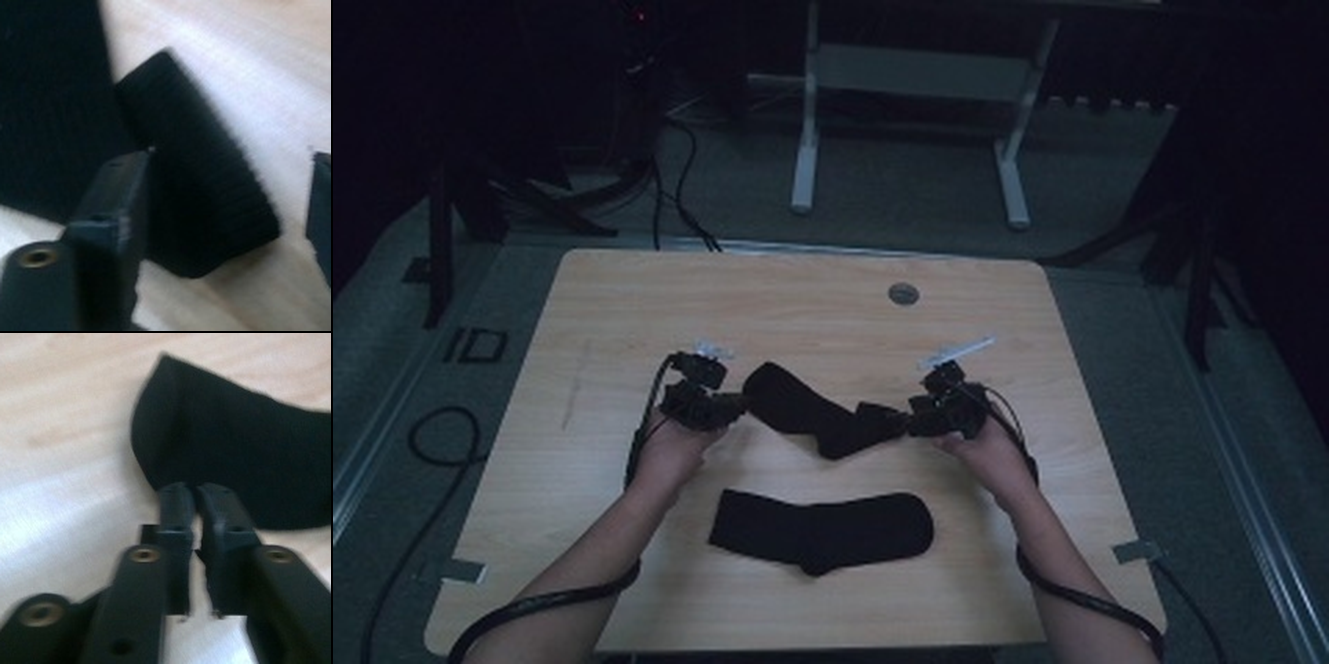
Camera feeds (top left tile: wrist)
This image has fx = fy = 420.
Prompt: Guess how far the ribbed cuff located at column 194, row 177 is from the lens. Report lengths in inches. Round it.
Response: 4 inches

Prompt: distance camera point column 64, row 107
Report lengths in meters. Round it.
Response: 0.14 meters

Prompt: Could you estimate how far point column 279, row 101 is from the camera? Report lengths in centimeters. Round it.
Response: 14 centimeters

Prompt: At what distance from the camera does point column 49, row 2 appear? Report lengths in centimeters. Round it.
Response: 17 centimeters

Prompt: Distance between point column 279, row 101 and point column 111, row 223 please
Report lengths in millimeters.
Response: 86 millimeters

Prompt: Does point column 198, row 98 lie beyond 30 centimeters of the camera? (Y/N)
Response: N

